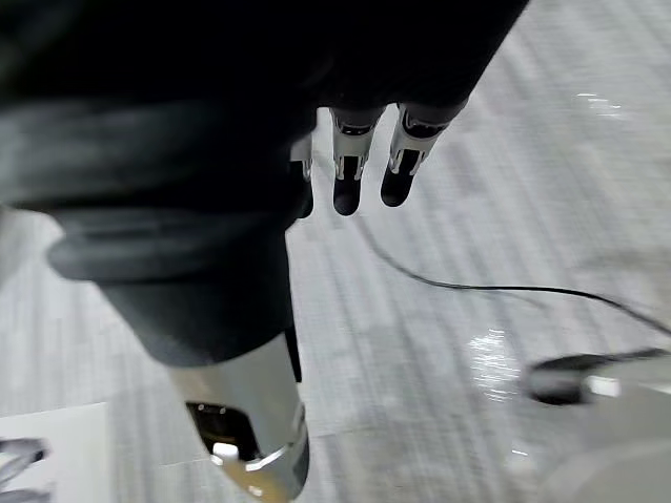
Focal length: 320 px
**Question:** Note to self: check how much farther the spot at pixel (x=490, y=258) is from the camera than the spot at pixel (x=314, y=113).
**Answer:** ~57.3 centimetres

